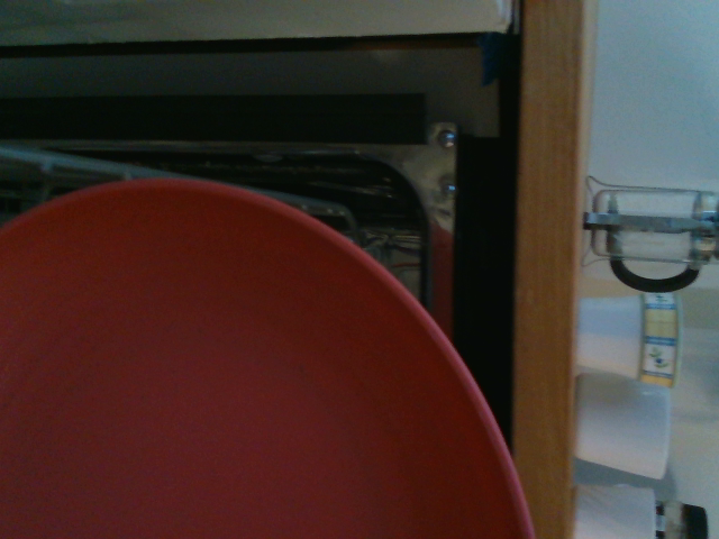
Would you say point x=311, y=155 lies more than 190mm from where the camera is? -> Yes
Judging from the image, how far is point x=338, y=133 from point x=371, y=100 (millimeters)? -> Around 24mm, point to point.
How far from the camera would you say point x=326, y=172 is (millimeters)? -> It's about 373mm away.
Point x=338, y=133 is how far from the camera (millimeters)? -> About 363mm.
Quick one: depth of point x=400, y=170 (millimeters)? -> That's 360mm.
